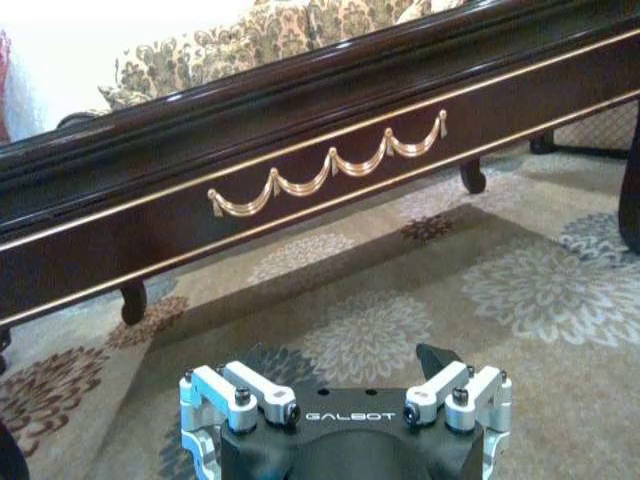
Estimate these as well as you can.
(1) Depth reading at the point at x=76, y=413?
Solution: ~88.3 cm
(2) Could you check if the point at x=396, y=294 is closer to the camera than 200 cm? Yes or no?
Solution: yes
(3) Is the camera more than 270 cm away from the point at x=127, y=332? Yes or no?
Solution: no
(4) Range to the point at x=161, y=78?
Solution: ~201.5 cm
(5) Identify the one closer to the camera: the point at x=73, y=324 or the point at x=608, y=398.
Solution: the point at x=608, y=398
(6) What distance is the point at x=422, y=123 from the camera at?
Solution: ~61.7 cm
